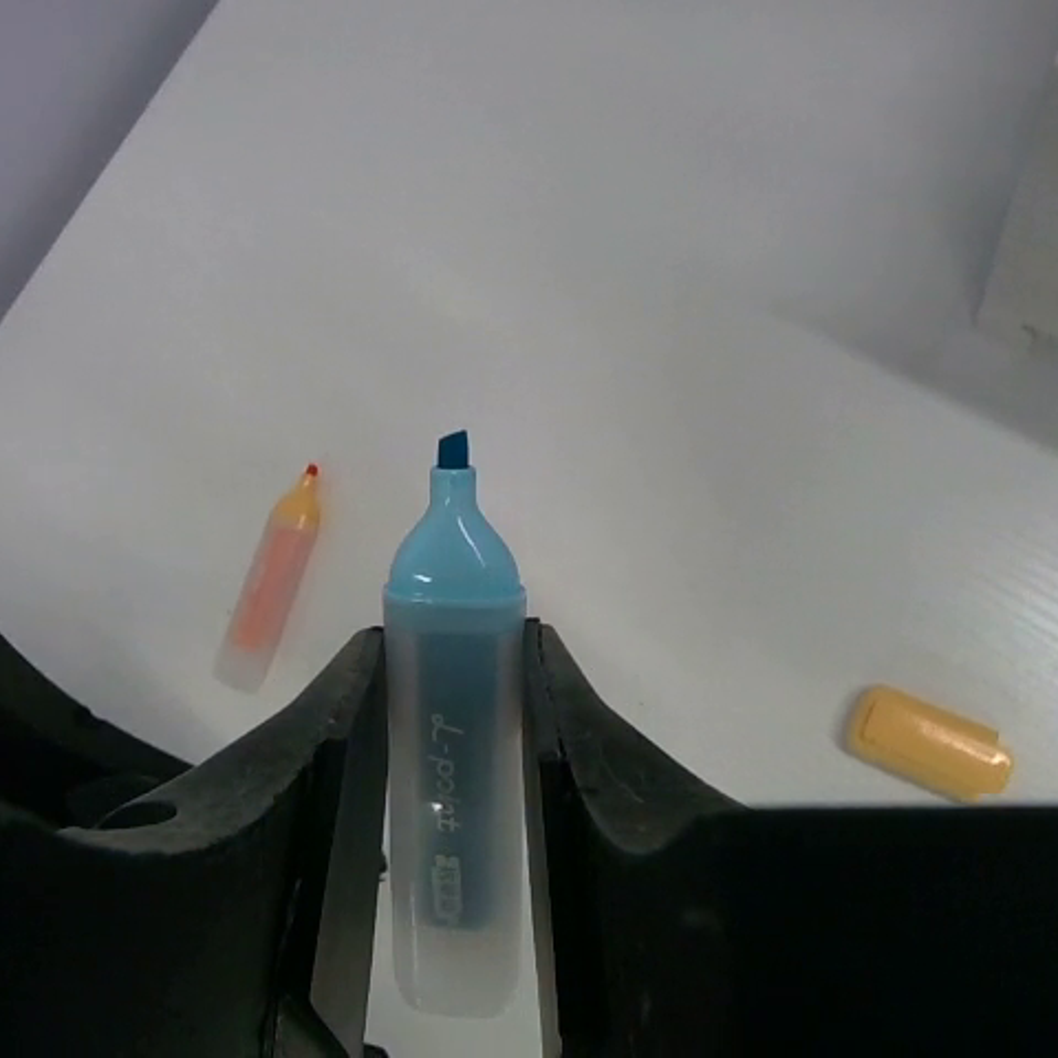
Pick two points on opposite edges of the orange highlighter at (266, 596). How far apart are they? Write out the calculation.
True size: about 10.4 cm
Edges: (234, 685), (314, 466)
Apparent size = sqrt((314 - 234)^2 + (685 - 466)^2) = 233 px
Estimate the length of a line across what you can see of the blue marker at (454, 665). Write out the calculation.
True size: about 10.3 cm
Edges: (454, 435), (454, 1015)
Apparent size = 1015 - 435 = 580 px
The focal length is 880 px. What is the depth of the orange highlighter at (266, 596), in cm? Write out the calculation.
Distance = focal length * true size / apparent size = 880 * 10.4 / 233 = 39.3 cm
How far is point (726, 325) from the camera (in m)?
0.340
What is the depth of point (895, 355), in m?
0.312
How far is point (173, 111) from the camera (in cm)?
49.8
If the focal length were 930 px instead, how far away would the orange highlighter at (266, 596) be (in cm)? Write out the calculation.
Distance = focal length * true size / apparent size = 930 * 10.4 / 233 = 41.5 cm
